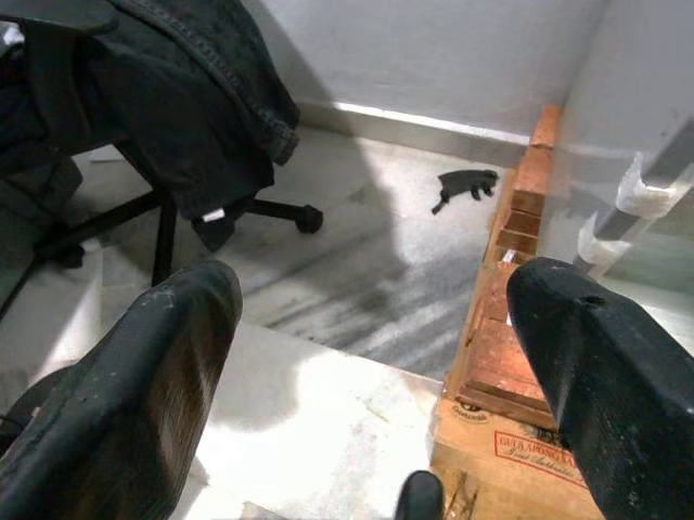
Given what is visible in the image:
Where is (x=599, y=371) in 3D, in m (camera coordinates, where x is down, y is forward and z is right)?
(0.017, 0.068, 0.038)

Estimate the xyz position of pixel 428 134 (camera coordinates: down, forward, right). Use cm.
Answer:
(-25.7, 90.9, 16.2)

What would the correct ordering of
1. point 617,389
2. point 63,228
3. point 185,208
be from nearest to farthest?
point 617,389
point 185,208
point 63,228

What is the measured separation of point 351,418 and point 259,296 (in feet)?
0.955

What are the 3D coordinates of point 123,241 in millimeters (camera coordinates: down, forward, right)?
(-40, 944, -486)

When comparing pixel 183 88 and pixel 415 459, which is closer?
pixel 183 88

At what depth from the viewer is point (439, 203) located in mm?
901

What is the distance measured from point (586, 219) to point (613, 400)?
0.371 meters

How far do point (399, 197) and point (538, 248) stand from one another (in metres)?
0.363

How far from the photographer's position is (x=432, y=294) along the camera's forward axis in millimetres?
832

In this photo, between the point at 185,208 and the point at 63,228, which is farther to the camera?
the point at 63,228

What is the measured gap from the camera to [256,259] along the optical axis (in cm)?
89.5

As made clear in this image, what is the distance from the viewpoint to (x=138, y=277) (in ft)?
2.958

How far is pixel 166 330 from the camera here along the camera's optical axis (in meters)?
0.066

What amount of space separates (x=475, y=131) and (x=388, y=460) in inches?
24.61

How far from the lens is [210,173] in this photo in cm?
48.3

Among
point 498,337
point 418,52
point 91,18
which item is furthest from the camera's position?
point 418,52

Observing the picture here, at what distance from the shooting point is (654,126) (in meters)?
0.280

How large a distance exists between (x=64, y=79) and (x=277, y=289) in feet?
1.743

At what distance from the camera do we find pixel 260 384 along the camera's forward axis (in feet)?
2.581

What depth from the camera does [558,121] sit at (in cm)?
71.7

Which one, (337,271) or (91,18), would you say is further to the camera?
(337,271)
